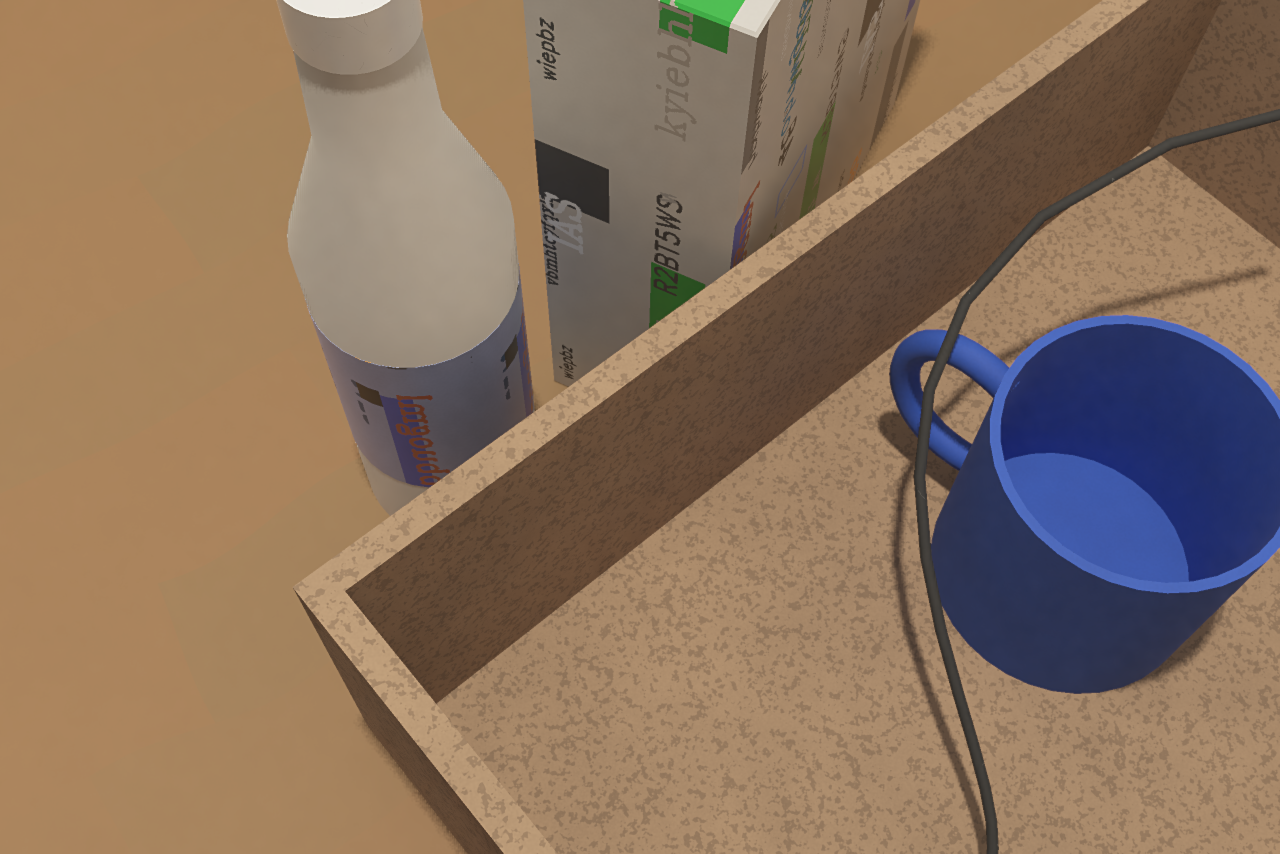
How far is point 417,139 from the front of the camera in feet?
1.104

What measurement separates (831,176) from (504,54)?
0.162 metres

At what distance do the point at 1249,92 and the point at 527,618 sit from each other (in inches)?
12.43

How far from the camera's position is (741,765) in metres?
0.454

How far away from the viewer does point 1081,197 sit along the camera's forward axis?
1.410ft

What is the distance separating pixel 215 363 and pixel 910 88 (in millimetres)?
294

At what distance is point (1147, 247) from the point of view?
54.9cm

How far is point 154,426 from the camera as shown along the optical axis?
512 millimetres

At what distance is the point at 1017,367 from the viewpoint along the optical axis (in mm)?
421

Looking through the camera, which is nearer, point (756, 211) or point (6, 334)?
point (756, 211)

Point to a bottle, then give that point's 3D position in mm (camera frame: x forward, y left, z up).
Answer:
[402, 250], at (356, 58, 43)

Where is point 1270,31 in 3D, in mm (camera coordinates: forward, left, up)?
(494, -215, 135)

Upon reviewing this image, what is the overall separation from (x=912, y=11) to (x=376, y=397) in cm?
25.3

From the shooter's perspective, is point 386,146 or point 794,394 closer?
point 386,146

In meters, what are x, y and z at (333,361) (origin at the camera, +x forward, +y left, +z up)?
(0.408, 0.086, 0.018)

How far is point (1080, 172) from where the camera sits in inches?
21.01

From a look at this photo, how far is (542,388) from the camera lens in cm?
52.1
